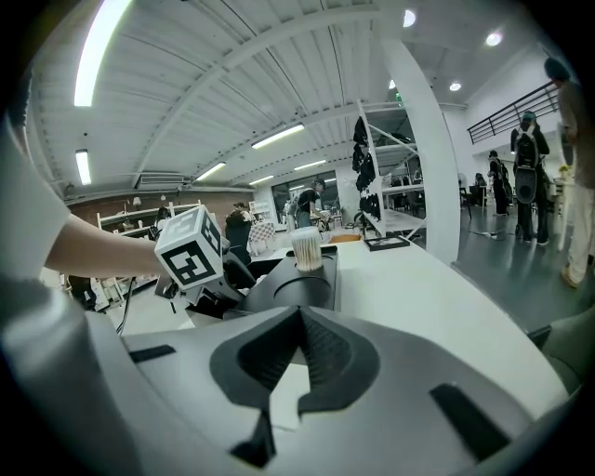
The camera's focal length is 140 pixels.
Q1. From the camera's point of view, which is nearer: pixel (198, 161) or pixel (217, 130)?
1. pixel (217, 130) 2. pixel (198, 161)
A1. 1

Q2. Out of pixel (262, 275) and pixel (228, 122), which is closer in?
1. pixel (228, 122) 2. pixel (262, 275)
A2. 2

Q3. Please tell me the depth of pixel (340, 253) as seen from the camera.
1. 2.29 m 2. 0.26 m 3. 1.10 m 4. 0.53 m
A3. 4

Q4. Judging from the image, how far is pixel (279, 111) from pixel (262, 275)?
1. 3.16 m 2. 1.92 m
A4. 1

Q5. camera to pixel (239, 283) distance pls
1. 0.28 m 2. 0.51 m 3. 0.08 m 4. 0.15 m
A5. 1

